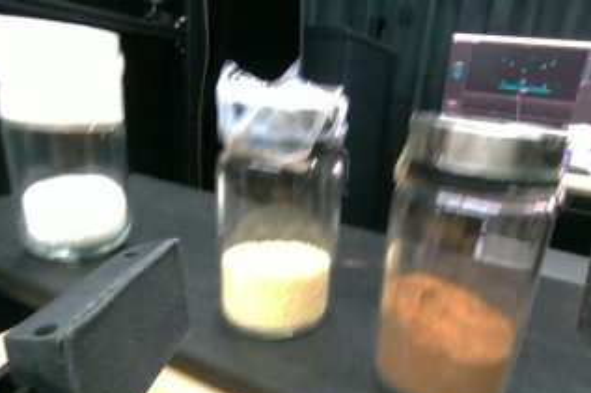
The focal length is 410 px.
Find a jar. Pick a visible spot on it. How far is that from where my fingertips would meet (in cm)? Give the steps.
Where the fingertips would meet: at (376, 247), depth ≈ 11.2 cm
Jar: at (478, 172), depth ≈ 12.6 cm
Ahead = object depth - fingertip depth = 12.6 - 11.2 = 1.4 cm
Right of the fingertips ≈ 3.3 cm
Down from the fingertips ≈ -2.2 cm
Total distance = sqrt(ahead^2 + right^2 + down^2) = sqrt(1.4^2 + 3.3^2 + (-2.2)^2) = 4.2 cm
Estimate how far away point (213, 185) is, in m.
1.587
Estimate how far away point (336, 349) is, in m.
0.187
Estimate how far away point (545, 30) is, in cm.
174.2
